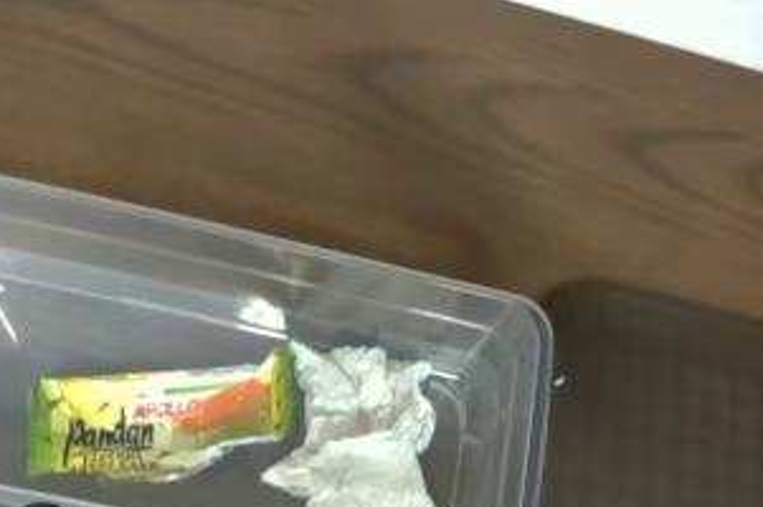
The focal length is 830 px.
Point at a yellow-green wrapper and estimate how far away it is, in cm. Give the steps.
Location: (140, 427)
Opposite edges: (29, 440), (295, 403)
Apparent span = sqrt((295 - 29)^2 + (440 - 403)^2) = 269 px
True span ≈ 13.0 cm
Depth = focal length * true span / apparent span = 830 * 13.0 / 269 = 40.1 cm
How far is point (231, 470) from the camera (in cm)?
41.2
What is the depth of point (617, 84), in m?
0.605
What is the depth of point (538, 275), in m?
0.519
